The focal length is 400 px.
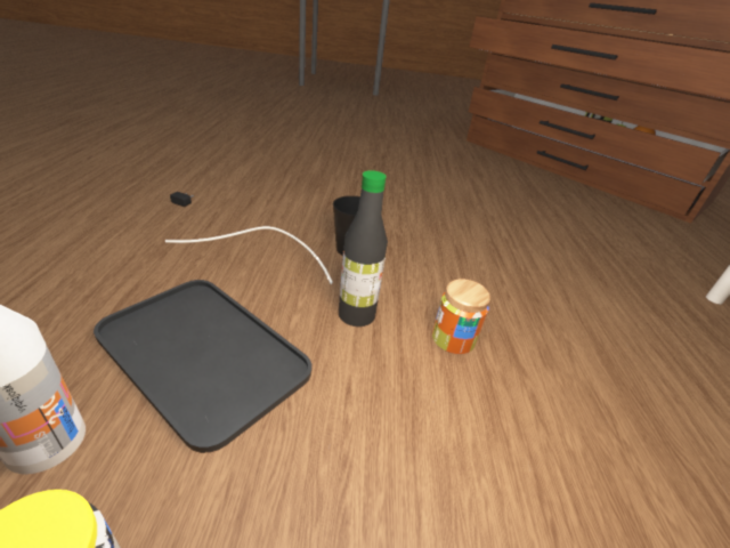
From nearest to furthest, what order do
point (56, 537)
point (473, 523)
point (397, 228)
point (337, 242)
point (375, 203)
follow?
point (56, 537) < point (473, 523) < point (375, 203) < point (337, 242) < point (397, 228)

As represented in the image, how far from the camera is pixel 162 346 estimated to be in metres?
0.534

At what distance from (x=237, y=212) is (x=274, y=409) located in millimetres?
514

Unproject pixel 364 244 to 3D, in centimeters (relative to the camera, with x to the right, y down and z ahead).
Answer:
(-0.1, -3.9, 52.9)

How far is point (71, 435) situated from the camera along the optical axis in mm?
403

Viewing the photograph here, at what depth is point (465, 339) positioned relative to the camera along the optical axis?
1.842 ft

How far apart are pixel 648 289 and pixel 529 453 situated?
0.522m

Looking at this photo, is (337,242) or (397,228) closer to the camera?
(337,242)

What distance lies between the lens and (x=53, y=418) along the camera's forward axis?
0.376 meters

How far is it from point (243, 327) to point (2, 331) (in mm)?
284

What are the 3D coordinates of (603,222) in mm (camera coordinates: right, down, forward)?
(620, -135, 1035)

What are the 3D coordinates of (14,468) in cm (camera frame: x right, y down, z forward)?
(-33.7, 18.7, 38.3)

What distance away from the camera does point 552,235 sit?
0.938 metres

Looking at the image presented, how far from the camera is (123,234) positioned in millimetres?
748

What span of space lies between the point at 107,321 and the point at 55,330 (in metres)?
0.064

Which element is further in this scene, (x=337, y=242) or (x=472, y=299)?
(x=337, y=242)

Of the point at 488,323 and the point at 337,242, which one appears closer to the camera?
the point at 488,323

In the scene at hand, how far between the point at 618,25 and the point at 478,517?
1.252 metres

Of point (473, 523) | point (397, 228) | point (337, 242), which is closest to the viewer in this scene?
point (473, 523)

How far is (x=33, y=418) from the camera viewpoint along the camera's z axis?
1.177 feet

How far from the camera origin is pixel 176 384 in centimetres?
48.8

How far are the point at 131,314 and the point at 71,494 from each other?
0.344 meters

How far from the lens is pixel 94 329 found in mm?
534
